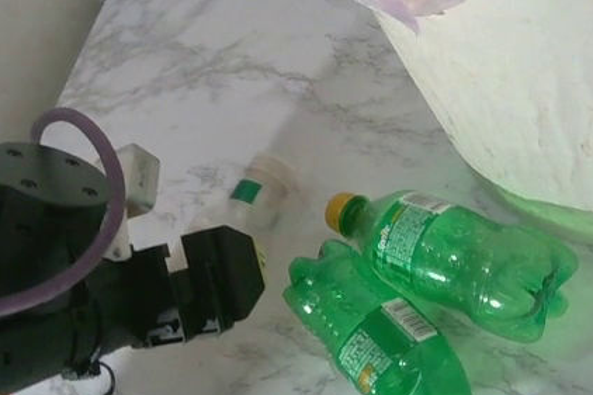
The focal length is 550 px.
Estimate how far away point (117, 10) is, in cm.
76.8
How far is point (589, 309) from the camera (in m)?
0.312
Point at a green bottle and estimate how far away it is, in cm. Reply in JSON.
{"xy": [455, 256], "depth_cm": 30.5}
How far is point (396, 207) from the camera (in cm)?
34.0
